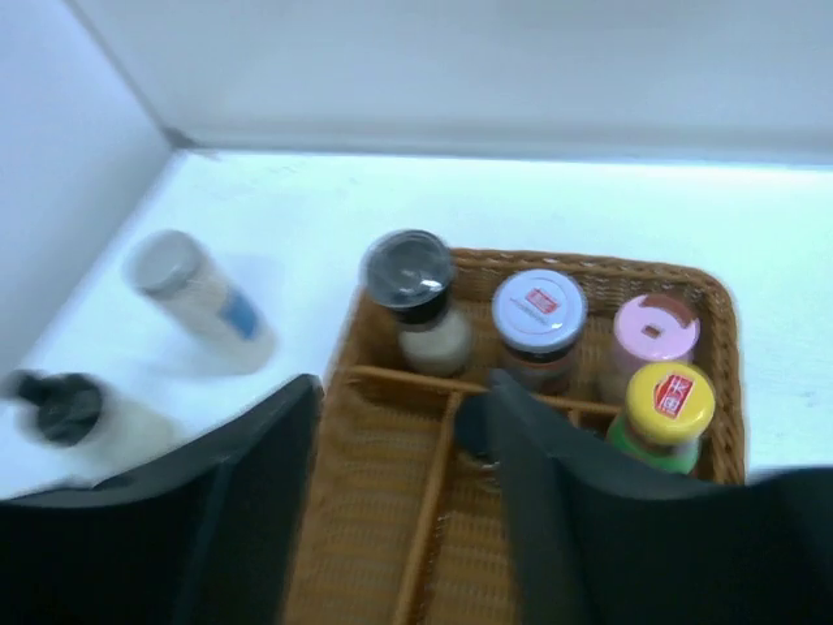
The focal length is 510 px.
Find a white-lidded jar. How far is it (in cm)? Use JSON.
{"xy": [172, 270], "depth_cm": 39.0}
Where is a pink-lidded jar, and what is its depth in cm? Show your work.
Pixel: (655, 326)
Endpoints: (614, 342), (689, 361)
Apparent size = sqrt((689 - 614)^2 + (361 - 342)^2) = 77 px
True size: about 4.6 cm
Depth = focal length * true size / apparent size = 510 * 4.6 / 77 = 30.5 cm
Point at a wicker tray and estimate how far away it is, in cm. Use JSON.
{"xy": [435, 546], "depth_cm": 35.7}
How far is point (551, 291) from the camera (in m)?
0.36
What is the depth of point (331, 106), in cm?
65.4
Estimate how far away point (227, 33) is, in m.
0.60
